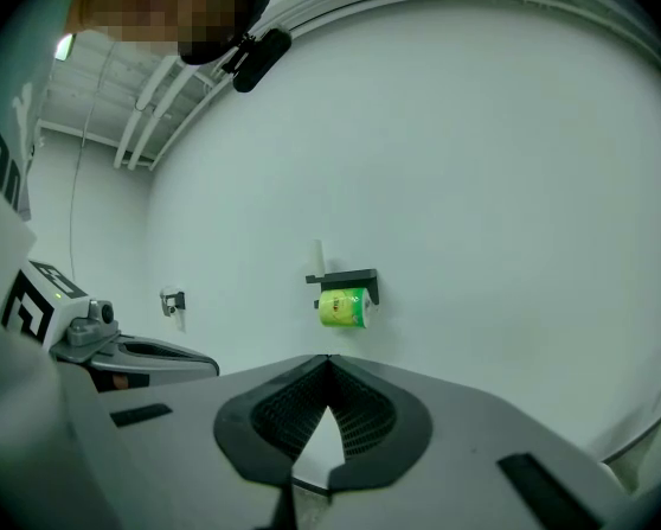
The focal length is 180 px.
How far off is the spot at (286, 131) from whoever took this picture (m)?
0.604 meters.

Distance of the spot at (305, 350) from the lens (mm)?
545 millimeters.

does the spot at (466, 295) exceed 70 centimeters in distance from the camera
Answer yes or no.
No.

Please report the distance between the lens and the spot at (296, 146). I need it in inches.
22.8 inches.

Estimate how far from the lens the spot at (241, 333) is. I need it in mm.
669 millimeters.

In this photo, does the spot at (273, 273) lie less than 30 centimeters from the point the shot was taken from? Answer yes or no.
No.

